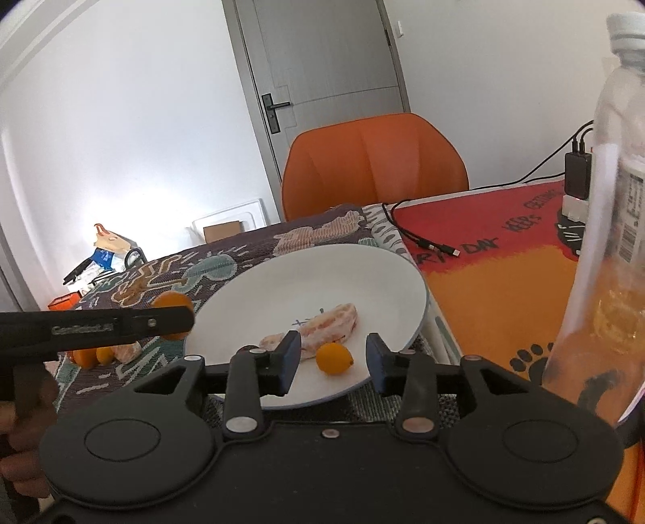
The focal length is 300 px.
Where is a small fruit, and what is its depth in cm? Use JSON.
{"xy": [333, 359], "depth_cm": 20.4}
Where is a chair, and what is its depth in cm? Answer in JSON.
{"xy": [375, 161], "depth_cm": 77.9}
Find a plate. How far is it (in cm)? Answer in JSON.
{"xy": [250, 282], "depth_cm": 31.5}
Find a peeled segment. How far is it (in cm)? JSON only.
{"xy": [334, 323], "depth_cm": 23.6}
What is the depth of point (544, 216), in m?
0.377
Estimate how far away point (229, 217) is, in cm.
175.7
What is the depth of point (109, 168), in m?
1.542
